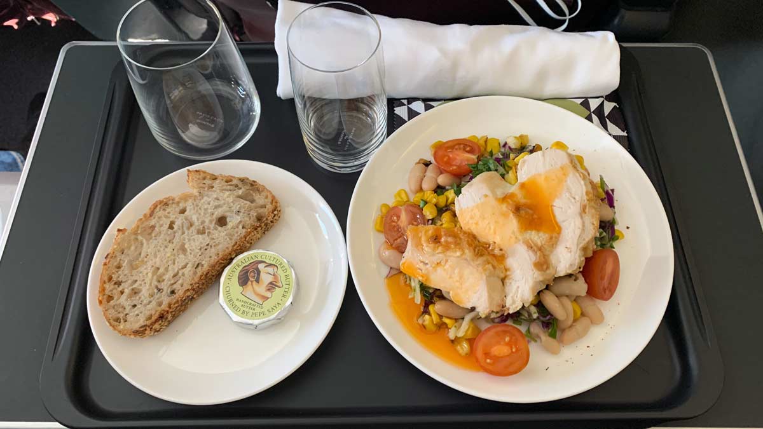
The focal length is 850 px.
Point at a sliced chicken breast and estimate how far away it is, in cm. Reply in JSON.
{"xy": [533, 220], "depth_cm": 50.7}
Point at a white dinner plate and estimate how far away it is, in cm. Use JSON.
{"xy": [633, 250], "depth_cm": 54.0}
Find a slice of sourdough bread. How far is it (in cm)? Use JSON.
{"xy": [180, 250], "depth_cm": 54.5}
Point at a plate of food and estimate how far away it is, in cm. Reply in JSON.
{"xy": [510, 250], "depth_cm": 50.4}
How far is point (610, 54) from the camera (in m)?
0.60
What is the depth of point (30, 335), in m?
0.54
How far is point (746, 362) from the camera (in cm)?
53.1
